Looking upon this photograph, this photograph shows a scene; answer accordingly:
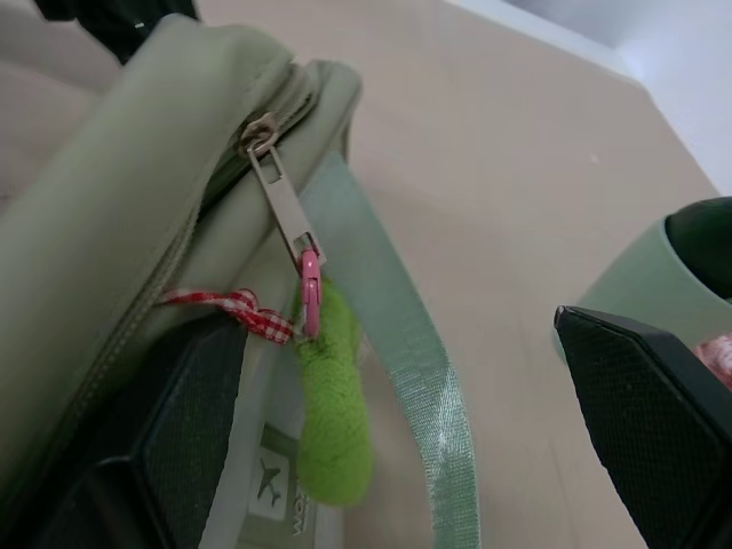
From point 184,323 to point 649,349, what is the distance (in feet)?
0.262

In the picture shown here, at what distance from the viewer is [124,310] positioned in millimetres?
73

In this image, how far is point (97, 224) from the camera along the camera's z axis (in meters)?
0.072

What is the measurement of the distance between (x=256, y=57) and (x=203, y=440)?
0.288ft

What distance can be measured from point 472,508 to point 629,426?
0.169ft

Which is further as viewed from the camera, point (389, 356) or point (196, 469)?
point (389, 356)

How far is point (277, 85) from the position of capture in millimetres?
115

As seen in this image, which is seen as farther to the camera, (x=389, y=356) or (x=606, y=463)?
(x=389, y=356)

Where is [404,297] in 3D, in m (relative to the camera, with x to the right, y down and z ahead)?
(0.011, 0.006, 0.114)

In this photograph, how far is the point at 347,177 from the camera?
125 millimetres

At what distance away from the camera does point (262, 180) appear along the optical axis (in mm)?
108

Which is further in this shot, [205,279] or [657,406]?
[205,279]

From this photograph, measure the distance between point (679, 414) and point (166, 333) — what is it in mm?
82

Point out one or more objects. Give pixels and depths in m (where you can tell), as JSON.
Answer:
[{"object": "red checked ribbon", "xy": [233, 308], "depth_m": 0.096}, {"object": "green plush keychain", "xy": [333, 429], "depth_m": 0.115}, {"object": "pink ring", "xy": [310, 286]}, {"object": "green strap", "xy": [395, 379]}]

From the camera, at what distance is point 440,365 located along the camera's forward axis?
113 millimetres

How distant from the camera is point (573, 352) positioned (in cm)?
9.5

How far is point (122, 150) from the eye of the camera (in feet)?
0.269

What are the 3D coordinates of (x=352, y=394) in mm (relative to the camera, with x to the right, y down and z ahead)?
(-2, 32, 120)
